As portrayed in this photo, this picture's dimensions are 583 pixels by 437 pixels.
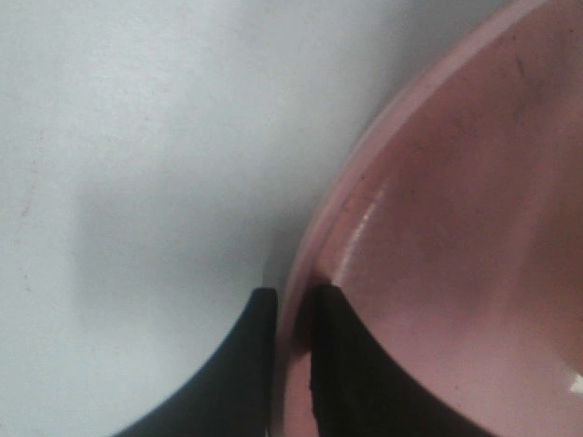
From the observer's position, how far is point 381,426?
0.210 feet

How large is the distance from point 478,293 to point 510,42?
59 millimetres

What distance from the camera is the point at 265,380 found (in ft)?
0.252

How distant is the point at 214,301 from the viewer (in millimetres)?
121

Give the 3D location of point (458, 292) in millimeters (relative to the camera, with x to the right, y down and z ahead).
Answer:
(42, 18, 118)

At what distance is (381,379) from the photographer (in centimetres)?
7.8

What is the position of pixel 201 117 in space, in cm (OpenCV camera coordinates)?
(-2.0, -2.3, 10.5)

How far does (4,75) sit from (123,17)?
0.029m

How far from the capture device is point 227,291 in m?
0.121

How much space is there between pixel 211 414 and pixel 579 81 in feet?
0.324

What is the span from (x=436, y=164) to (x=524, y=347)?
58 mm

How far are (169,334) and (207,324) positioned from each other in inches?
0.41

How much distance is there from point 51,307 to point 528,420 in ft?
0.433

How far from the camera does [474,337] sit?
0.123m

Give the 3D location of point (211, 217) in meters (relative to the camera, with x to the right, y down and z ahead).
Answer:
(-0.020, 0.000, 0.113)

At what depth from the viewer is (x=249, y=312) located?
10.1 centimetres

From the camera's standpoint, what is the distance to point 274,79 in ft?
0.337

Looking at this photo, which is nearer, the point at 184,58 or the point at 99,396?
the point at 184,58

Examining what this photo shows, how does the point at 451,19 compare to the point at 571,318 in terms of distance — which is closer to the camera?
the point at 451,19

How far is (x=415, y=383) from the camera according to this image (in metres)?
0.078

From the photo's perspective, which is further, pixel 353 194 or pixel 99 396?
pixel 99 396
